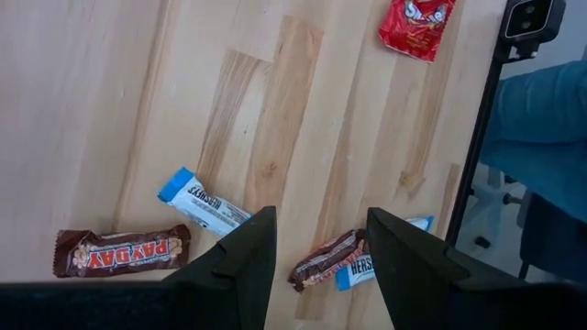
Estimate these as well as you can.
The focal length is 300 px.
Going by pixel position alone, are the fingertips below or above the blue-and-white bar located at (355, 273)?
above
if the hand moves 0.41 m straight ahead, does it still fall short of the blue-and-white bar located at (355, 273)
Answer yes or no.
no
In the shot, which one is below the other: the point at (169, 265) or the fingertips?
the point at (169, 265)
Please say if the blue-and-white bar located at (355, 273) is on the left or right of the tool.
right
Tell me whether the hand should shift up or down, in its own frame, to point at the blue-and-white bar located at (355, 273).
down
